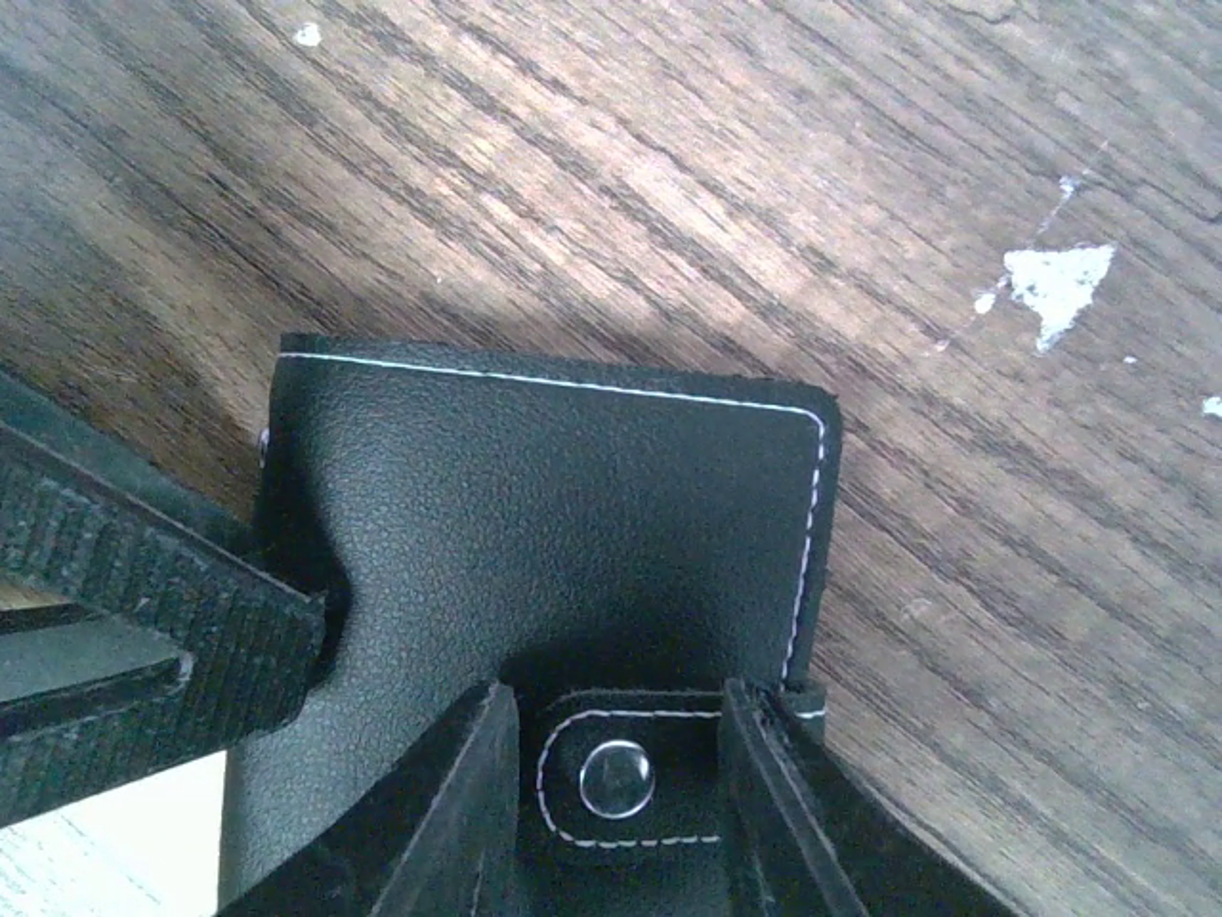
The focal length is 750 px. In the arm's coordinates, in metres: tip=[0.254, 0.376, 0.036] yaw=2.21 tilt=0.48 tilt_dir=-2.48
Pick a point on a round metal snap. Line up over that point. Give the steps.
Round metal snap: at (617, 772)
Where the gripper would land: (619, 727)
Offset right in the image ~ 0.000 m
Offset up in the image ~ -0.005 m
Image right, in the arm's axes = (cos(yaw), sin(yaw)) = (cos(2.21), sin(2.21)) = (-0.597, 0.803)
Image up, in the arm's axes = (-sin(yaw), cos(yaw)) = (-0.803, -0.597)
Move = offset right * image right + offset up * image up = 0.000 * (-0.597, 0.803) + (-0.005) * (-0.803, -0.597) = (0.004, 0.003) m
Target = tip + move = (0.254, 0.376) + (0.004, 0.003) = (0.258, 0.379) m
Length of the move = sqrt(0.004**2 + 0.003**2) = 0.005 m
Already lined up (within 0.02 m)? 0.005 < 0.02, so yes
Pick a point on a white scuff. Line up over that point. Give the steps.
White scuff: at (1054, 285)
Where the gripper would land: (619, 727)
Offset right in the image ~ 0.067 m
Offset up in the image ~ 0.061 m
Image right, in the arm's axes = (cos(yaw), sin(yaw)) = (cos(2.21), sin(2.21)) = (-0.597, 0.803)
Image up, in the arm's axes = (-sin(yaw), cos(yaw)) = (-0.803, -0.597)
Move = offset right * image right + offset up * image up = 0.067 * (-0.597, 0.803) + 0.061 * (-0.803, -0.597) = (-0.089, 0.017) m
Target = tip + move = (0.254, 0.376) + (-0.089, 0.017) = (0.165, 0.393) m
Length of the move = sqrt((-0.089)**2 + 0.017**2) = 0.091 m
Already lined up (within 0.02 m)? 0.091 >= 0.02, so no
